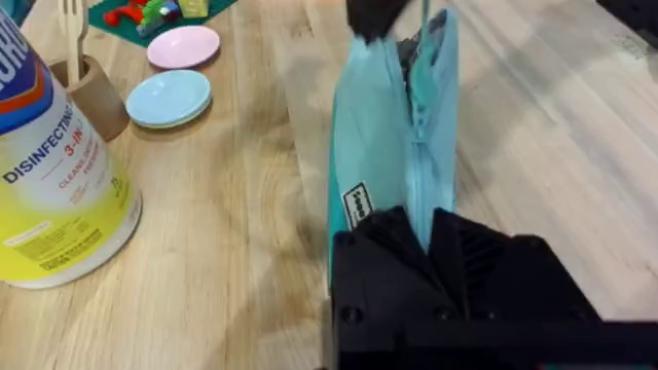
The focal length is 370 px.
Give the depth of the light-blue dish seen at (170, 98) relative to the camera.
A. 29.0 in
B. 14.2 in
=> B. 14.2 in
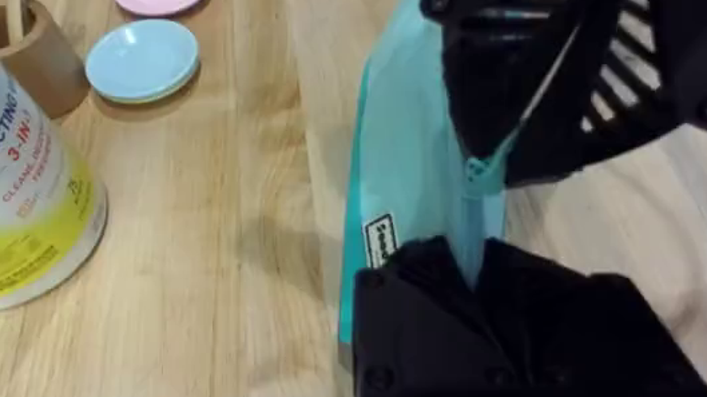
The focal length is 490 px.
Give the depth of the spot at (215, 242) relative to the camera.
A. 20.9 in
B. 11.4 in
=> B. 11.4 in
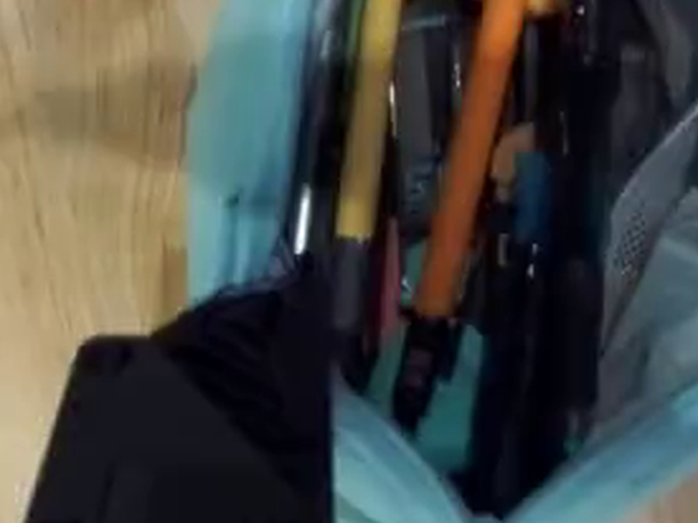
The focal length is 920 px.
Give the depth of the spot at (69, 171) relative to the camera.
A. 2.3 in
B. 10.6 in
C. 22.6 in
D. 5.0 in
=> B. 10.6 in
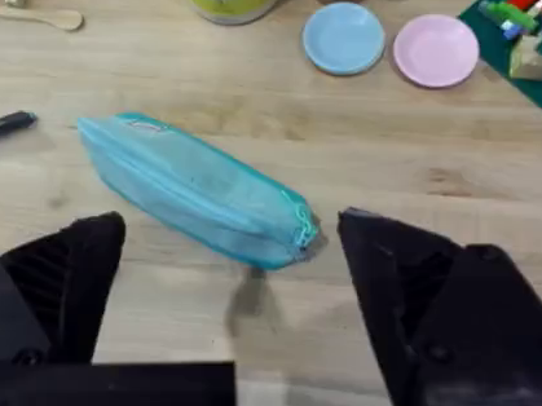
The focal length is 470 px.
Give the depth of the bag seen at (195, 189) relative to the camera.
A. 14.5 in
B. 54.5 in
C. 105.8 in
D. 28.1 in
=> A. 14.5 in
